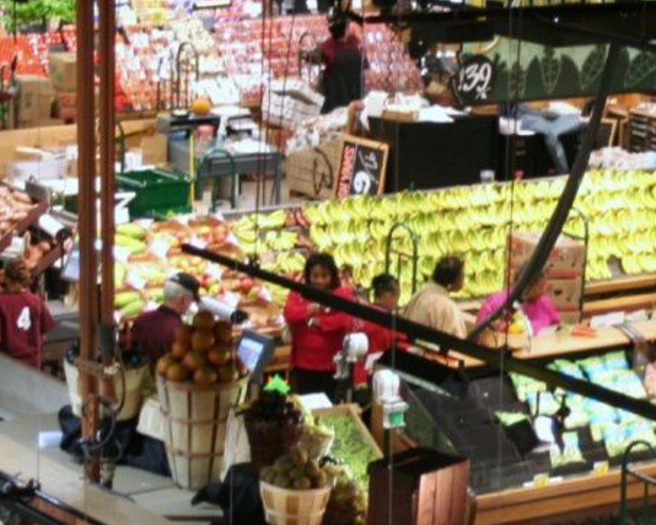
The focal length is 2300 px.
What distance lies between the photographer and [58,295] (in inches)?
497

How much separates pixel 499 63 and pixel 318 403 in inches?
175

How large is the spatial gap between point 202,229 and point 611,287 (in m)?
2.59

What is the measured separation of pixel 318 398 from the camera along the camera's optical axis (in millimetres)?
10050

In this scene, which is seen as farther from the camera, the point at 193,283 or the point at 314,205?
the point at 314,205

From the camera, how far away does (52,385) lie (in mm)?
9843

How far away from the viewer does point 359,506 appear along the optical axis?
8.42 metres

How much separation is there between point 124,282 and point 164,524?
448cm

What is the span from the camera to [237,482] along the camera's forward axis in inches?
320

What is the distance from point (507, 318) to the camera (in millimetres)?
11282

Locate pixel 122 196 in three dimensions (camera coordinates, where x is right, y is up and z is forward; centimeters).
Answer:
(-127, 41, 1423)

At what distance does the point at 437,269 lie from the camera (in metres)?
12.3

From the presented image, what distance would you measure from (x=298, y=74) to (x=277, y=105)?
0.59 metres

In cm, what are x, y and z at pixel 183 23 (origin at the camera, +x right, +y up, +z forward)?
(-119, 197, 1904)

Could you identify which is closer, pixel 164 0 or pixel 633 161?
pixel 633 161

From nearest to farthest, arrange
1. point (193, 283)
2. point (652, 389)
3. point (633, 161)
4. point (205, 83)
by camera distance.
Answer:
point (193, 283) → point (652, 389) → point (633, 161) → point (205, 83)

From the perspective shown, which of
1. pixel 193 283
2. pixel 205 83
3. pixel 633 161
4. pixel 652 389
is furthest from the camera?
pixel 205 83

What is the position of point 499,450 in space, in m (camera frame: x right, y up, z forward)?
(0.84, -0.92, 11.27)

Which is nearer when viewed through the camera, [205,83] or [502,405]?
[502,405]

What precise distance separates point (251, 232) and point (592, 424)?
7.69ft

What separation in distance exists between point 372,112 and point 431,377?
7430 millimetres

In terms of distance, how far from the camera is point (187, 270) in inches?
512

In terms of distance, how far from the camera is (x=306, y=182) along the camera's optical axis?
15962 millimetres
